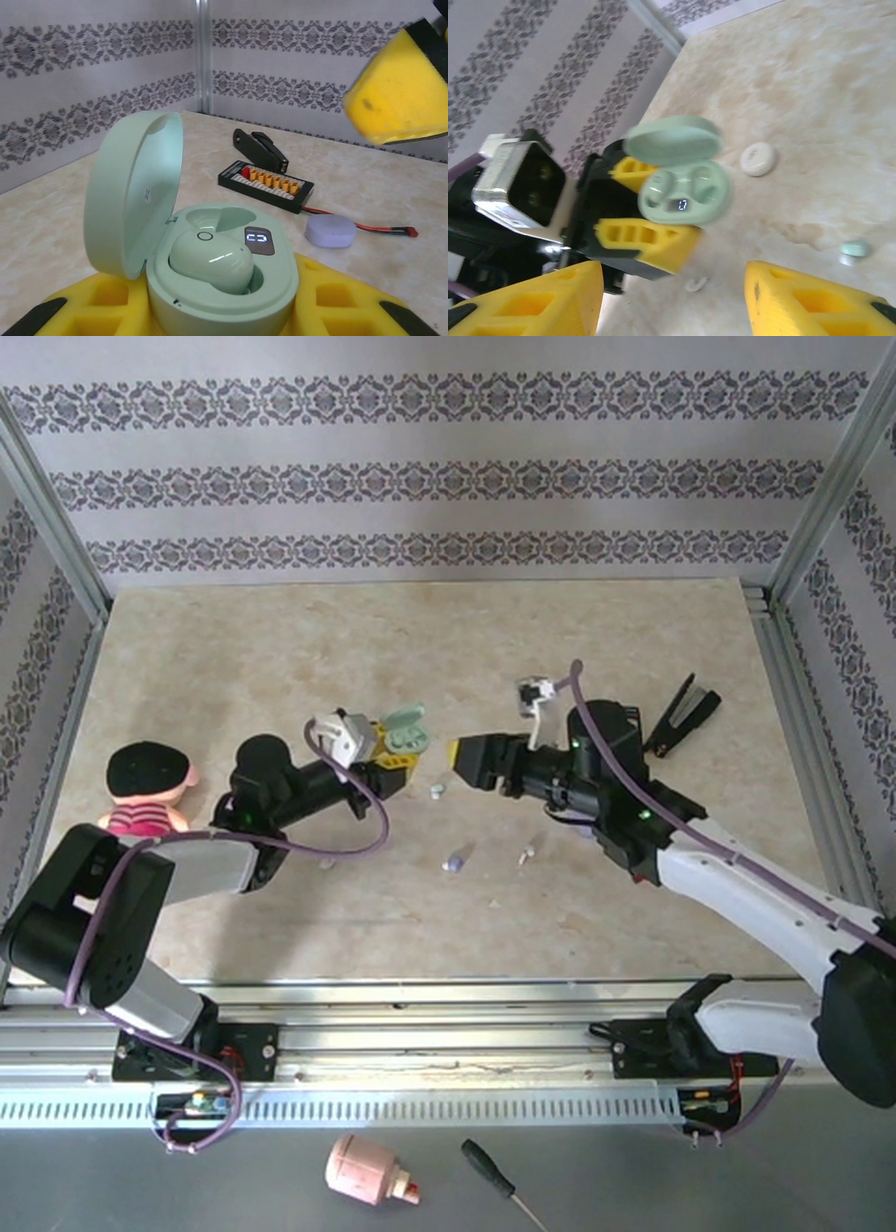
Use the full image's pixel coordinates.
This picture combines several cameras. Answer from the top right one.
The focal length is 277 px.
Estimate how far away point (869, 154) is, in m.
0.289
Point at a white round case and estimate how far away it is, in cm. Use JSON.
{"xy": [759, 158], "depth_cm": 36.6}
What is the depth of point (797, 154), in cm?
35.2
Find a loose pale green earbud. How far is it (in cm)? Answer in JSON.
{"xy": [854, 248], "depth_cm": 25.5}
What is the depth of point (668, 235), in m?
0.159
